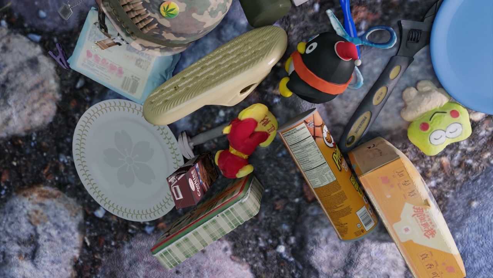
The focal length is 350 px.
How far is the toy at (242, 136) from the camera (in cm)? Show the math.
Opposite edges: (266, 106), (222, 174)
Physical size parallel to the image plane ≈ 13.6 cm
Apparent size = √((266 - 222)² + (174 - 106)²) = 81 px
Depth = focal length · physical size / apparent size = 350 · 13.6 / 81 = 58.8 cm
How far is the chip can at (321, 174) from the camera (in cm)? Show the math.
Opposite edges: (294, 117), (364, 236)
Physical size parallel to the image plane ≈ 22.9 cm
Apparent size = √((364 - 294)² + (236 - 117)²) = 138 px
Depth = focal length · physical size / apparent size = 350 · 22.9 / 138 = 58.1 cm
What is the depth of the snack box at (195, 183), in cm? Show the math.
Opposite edges: (169, 189), (217, 172)
Physical size parallel to the image plane ≈ 8.6 cm
Apparent size = √((217 - 169)² + (189 - 172)²) = 51 px
Depth = focal length · physical size / apparent size = 350 · 8.6 / 51 = 59.0 cm
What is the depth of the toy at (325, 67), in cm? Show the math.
Opposite edges: (285, 63), (360, 63)
Physical size parallel to the image plane ≈ 11.3 cm
Apparent size = 360 - 285 = 75 px
Depth = focal length · physical size / apparent size = 350 · 11.3 / 75 = 52.7 cm
